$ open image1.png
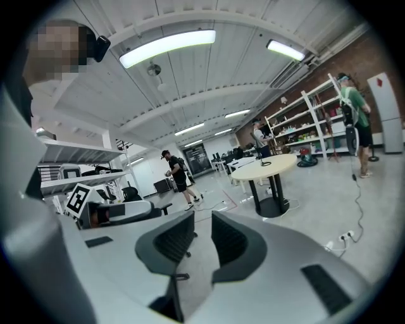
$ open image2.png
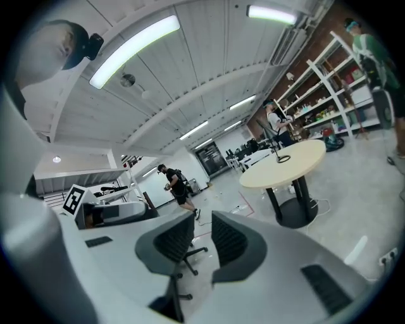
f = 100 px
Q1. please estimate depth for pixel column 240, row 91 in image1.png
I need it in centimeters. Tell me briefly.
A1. Looks like 229 cm.

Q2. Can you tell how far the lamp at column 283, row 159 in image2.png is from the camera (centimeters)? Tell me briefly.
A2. 79 cm from the camera.

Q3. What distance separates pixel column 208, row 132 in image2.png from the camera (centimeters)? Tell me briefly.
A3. About 461 cm from the camera.

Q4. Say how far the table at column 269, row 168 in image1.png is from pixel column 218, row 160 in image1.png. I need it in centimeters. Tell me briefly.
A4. Straight line: 373 cm.

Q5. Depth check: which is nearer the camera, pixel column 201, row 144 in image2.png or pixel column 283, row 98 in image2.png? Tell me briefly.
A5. Pixel column 283, row 98 in image2.png is the nearer one.

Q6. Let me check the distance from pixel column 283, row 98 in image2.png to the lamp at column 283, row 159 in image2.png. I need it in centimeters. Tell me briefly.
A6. My estimate is 353 cm.

